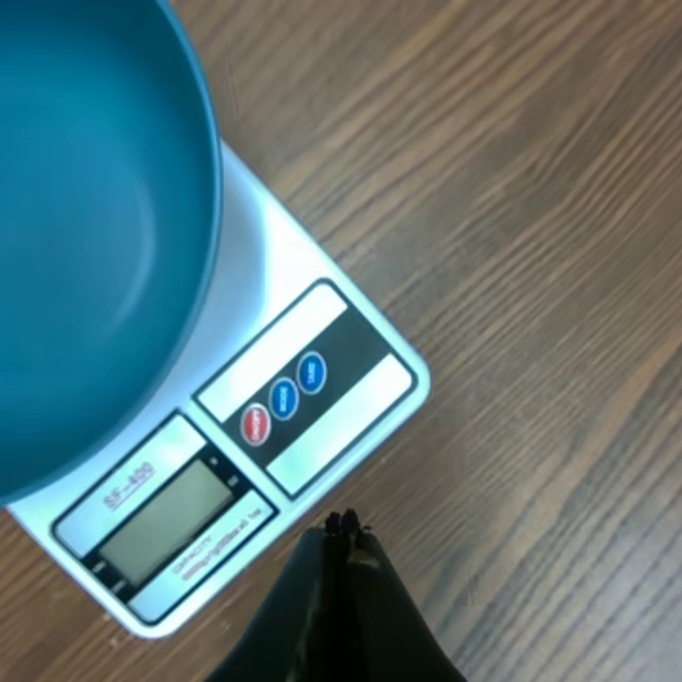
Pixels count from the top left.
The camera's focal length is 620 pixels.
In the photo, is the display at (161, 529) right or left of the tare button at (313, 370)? left
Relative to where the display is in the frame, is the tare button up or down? up
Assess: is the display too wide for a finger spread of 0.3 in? Yes
